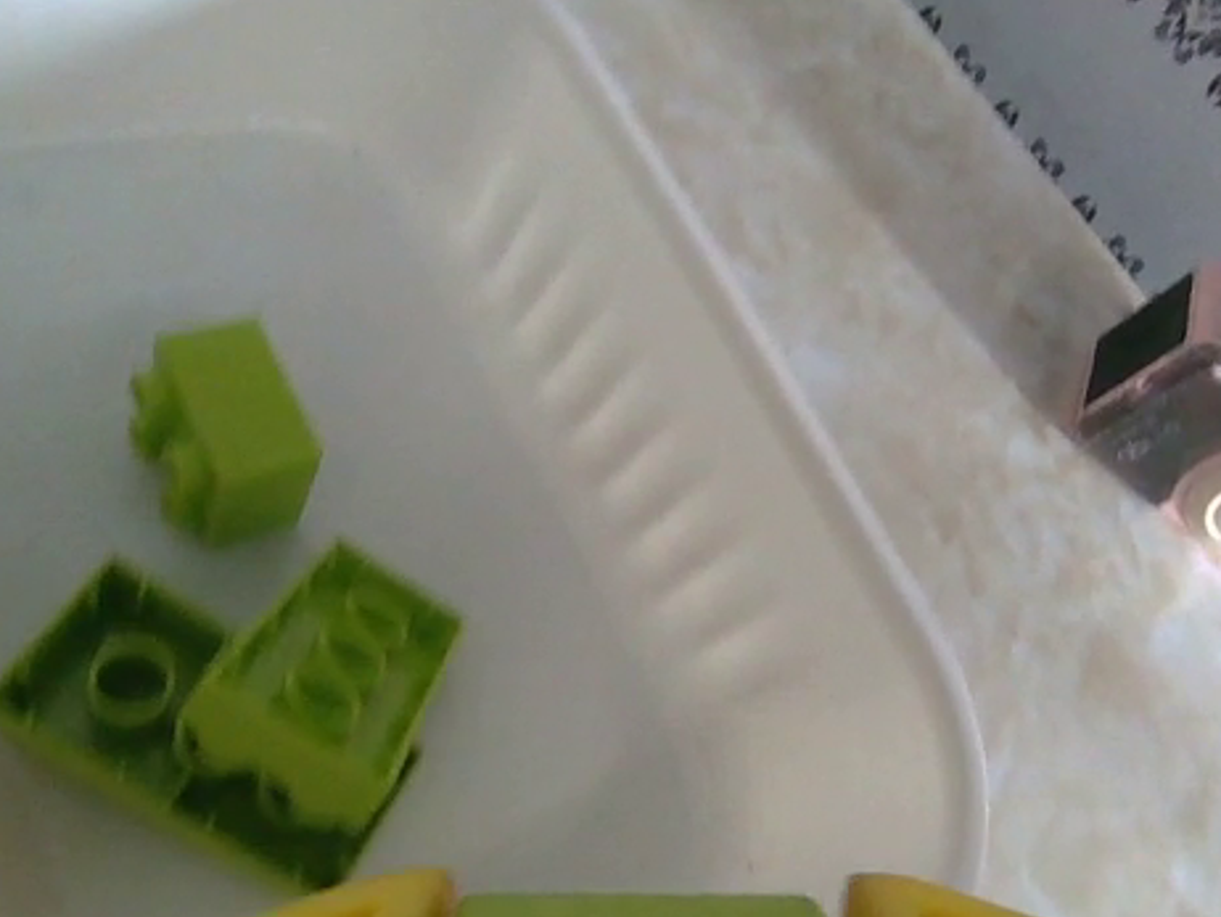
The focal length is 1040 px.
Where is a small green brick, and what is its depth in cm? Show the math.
Pixel: (220, 418)
Endpoints: (176, 335), (266, 529)
Apparent size = √((266 − 176)² + (529 − 335)²) = 214 px
True size ≈ 4.0 cm
Depth = focal length × true size ÷ apparent size = 1040 × 4.0 ÷ 214 = 19.4 cm
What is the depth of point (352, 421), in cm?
23.1
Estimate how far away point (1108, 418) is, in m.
0.345
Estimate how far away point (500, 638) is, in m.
0.226
